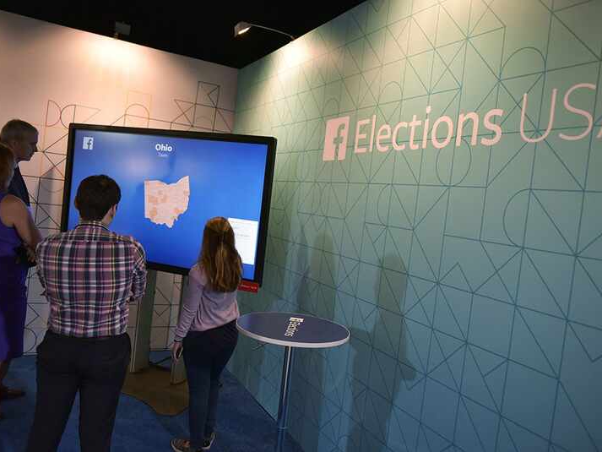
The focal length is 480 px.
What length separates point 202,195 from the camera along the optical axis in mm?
3150

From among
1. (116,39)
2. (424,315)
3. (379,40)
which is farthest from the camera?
(116,39)

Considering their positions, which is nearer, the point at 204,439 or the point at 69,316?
the point at 69,316

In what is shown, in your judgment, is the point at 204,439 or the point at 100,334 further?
the point at 204,439

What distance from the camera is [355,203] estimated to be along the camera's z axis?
2.61 metres

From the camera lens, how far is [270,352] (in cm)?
333

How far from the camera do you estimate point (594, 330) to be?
1.45 meters

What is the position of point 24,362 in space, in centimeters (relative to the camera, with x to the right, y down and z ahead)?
(-210, 103, 368)

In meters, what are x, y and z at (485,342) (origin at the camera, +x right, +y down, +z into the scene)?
(0.69, 0.44, 1.80)

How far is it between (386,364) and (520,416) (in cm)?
73

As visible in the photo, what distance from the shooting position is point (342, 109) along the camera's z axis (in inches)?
110

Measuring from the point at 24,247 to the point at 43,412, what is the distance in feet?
2.63

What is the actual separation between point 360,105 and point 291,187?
0.87 m

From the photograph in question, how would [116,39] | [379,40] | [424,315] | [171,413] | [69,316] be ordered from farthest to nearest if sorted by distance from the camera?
[116,39], [171,413], [379,40], [424,315], [69,316]

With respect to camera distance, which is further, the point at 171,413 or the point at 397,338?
the point at 171,413

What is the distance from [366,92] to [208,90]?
2.14 m

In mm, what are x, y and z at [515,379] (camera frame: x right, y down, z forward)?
(747, 535, 1676)

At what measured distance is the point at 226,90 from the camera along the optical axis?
14.4 feet

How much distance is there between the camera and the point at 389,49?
96.3 inches

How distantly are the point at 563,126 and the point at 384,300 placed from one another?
43.9 inches

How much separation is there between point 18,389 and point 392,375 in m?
2.47

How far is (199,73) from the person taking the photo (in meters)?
4.28

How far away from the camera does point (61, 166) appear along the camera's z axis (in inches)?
153
